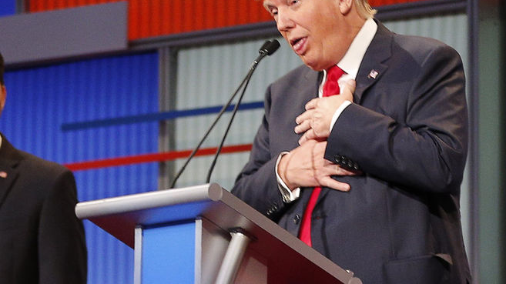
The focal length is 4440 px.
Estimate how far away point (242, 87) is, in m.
8.68
